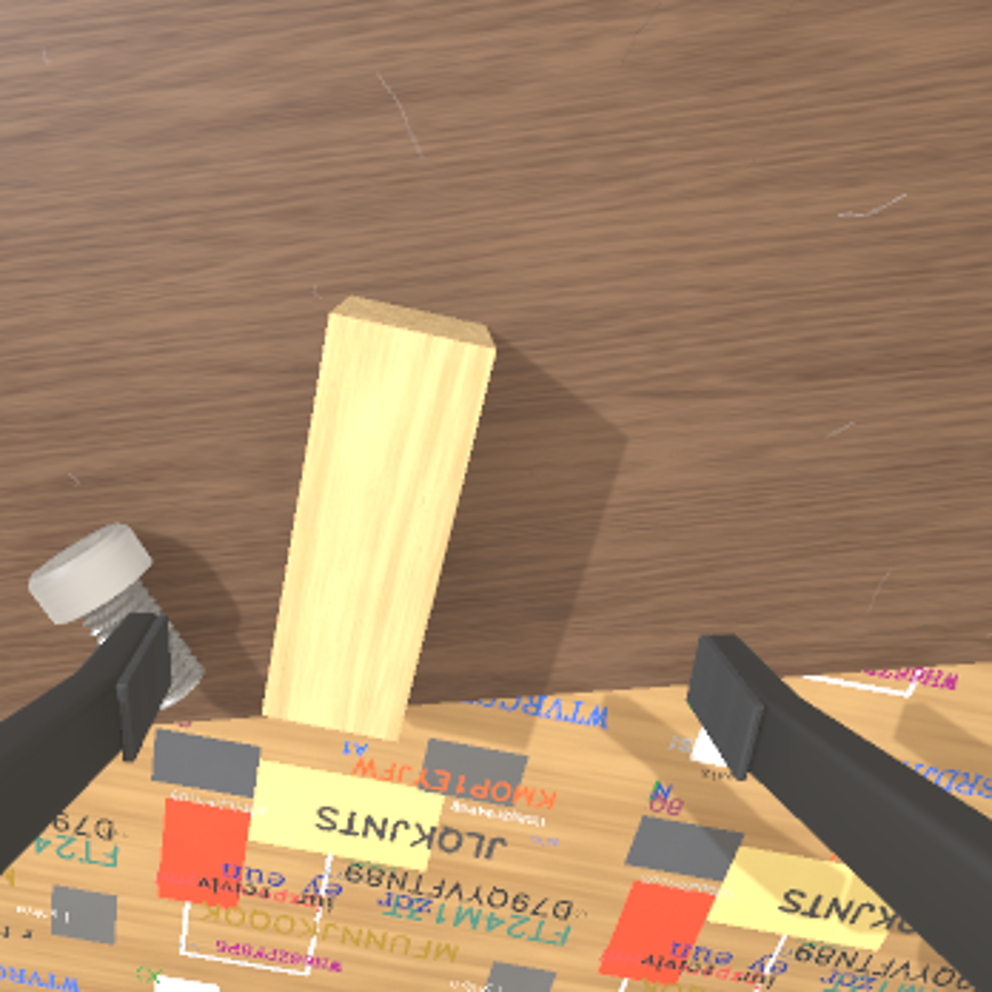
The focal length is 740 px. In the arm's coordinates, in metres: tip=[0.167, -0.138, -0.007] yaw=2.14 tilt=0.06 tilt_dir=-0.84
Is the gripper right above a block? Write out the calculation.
Block: at (374, 511)
Spot straight below the gripper: (435, 523)
Error right in the picture ≈ -0.014 m
Error up in the picture ≈ 0.002 m
Picture right, in the arm's axes = (cos(yaw), sin(yaw)) = (cos(2.14), sin(2.14)) = (-0.539, 0.842)
Picture up, in the arm's axes = (-sin(yaw), cos(yaw)) = (-0.842, -0.539)
Move = error right × picture right + error up × picture up = -0.014 × (-0.539, 0.842) + 0.002 × (-0.842, -0.539) = (0.006, -0.013) m
New position = tip + move = (0.167, -0.138) + (0.006, -0.013) = (0.173, -0.151) m
Distance to move = √(0.006² + (-0.013)²) = 0.014 m
Lined up (within 0.02 m)? 0.014 < 0.02, so yes
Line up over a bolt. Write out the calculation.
Bolt: at (104, 597)
Spot straight below the gripper: (435, 523)
Error right in the picture ≈ -0.087 m
Error up in the picture ≈ -0.032 m
Picture right, in the arm's axes = (cos(yaw), sin(yaw)) = (cos(2.14), sin(2.14)) = (-0.539, 0.842)
Picture up, in the arm's axes = (-sin(yaw), cos(yaw)) = (-0.842, -0.539)
Move = error right × picture right + error up × picture up = -0.087 × (-0.539, 0.842) + (-0.032) × (-0.842, -0.539) = (0.074, -0.056) m
New position = tip + move = (0.167, -0.138) + (0.074, -0.056) = (0.241, -0.194) m
Distance to move = √(0.074² + (-0.056)²) = 0.093 m
Already lined up (within 0.02 m)? 0.093 ≥ 0.02, so no
